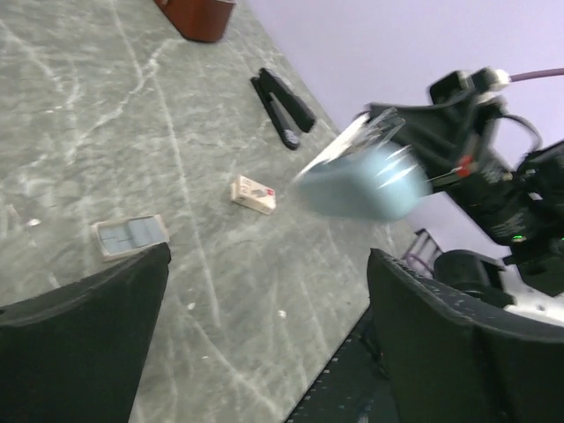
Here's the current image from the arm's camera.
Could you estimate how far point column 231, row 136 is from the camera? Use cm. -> 48.1 centimetres
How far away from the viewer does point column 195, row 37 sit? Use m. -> 0.540 metres
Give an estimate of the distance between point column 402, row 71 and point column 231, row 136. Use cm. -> 39.3 centimetres
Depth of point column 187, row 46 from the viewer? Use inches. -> 20.8 inches
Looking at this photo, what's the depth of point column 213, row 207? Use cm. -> 39.2 centimetres
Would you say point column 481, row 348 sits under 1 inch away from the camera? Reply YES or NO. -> NO
